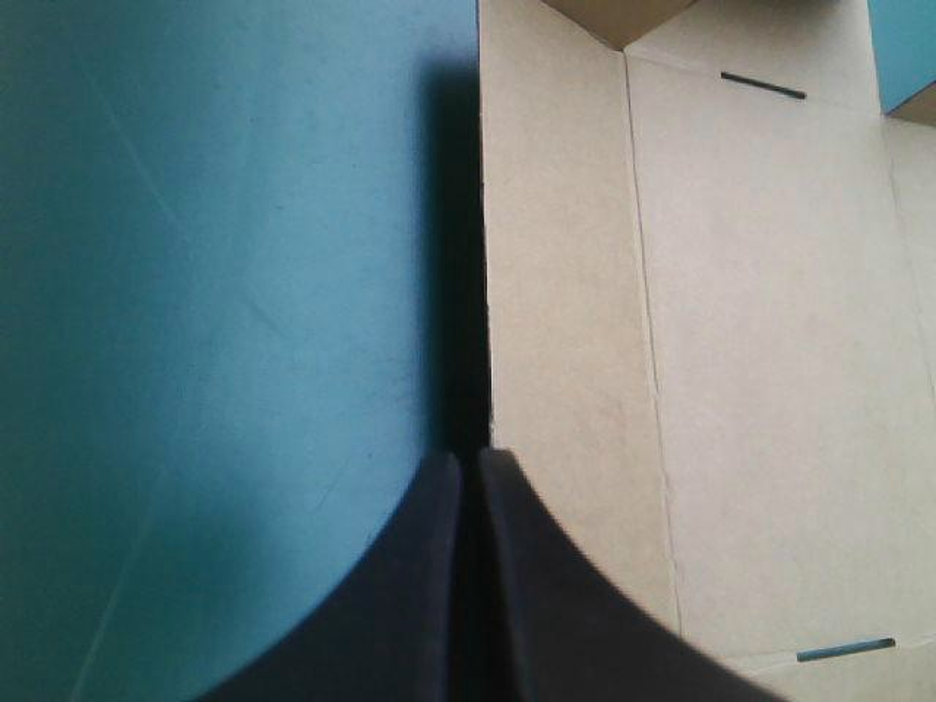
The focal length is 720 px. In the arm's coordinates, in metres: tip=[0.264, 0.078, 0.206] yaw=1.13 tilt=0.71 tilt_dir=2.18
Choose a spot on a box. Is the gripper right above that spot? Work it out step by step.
Box: pixel (731, 337)
Going straight down, the gripper lands at: (308, 500)
Error right in the image ≈ 0.195 m
Error up in the image ≈ 0.067 m
Image right, in the arm's axes = (cos(yaw), sin(yaw)) = (cos(1.13), sin(1.13)) = (0.427, 0.904)
Image up, in the arm's axes = (-sin(yaw), cos(yaw)) = (-0.904, 0.427)
Move = error right × image right + error up × image up = 0.195 × (0.427, 0.904) + 0.067 × (-0.904, 0.427) = (0.023, 0.205) m
Target = tip + move = (0.264, 0.078) + (0.023, 0.205) = (0.287, 0.283) m
Length of the move = √(0.023² + 0.205²) = 0.206 m
Lined up (within 0.02 m)? 0.206 ≥ 0.02, so no
